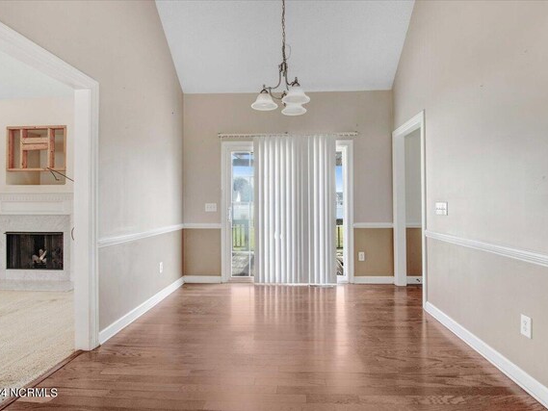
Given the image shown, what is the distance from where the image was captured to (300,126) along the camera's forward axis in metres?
4.49

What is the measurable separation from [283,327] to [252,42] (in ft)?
11.0

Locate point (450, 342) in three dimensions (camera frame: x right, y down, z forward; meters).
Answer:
(1.46, 1.13, 2.57)

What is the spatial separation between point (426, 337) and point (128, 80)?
3.56 meters

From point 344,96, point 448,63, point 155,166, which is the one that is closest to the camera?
point 448,63

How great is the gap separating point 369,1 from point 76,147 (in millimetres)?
3351

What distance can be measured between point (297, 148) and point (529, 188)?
2.90m

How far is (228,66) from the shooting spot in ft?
13.8

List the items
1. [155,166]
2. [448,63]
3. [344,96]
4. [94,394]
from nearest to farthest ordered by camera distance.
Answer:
[94,394] < [448,63] < [155,166] < [344,96]

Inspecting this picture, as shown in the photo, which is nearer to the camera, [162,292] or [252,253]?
[162,292]

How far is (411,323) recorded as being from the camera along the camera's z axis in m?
2.97

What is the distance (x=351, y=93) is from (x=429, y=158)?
1710mm

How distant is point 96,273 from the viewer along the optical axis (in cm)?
249

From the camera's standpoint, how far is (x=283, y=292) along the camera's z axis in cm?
410

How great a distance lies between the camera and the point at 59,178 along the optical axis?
15.2 feet

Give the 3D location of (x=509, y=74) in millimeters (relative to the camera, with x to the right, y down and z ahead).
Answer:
(1560, -865, 2044)

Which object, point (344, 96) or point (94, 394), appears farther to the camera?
point (344, 96)

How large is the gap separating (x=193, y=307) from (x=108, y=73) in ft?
8.05

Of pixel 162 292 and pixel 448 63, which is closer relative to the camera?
pixel 448 63

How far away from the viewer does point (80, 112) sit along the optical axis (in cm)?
242

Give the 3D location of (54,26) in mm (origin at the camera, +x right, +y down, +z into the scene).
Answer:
(-1455, -1187, 2102)

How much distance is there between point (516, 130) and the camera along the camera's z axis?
1.99m

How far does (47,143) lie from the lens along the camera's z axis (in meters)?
4.51
